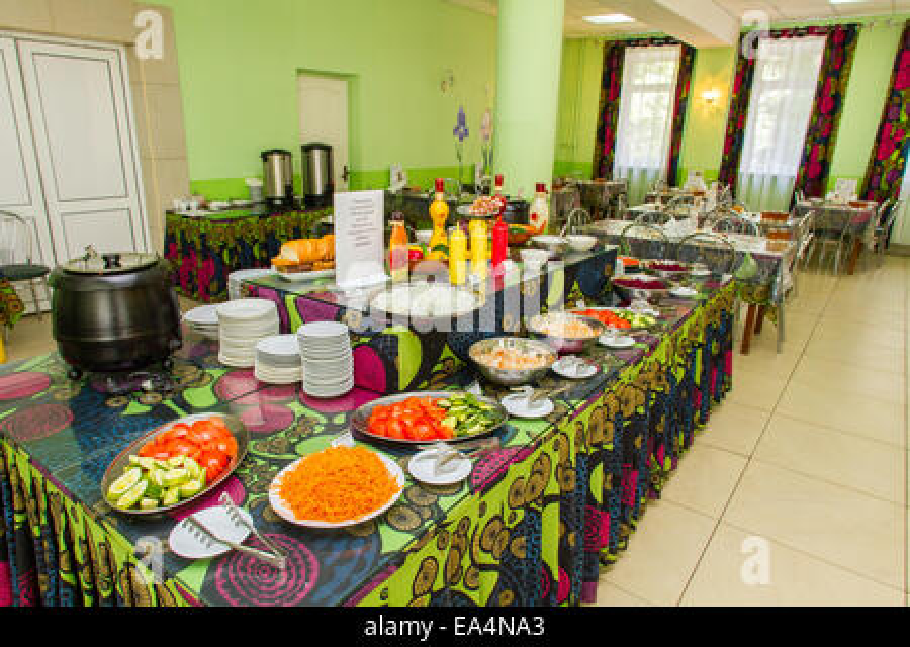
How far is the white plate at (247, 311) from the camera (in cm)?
176.7
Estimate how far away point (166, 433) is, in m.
1.237
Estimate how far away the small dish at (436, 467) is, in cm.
125.0
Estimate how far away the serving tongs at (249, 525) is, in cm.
103.9
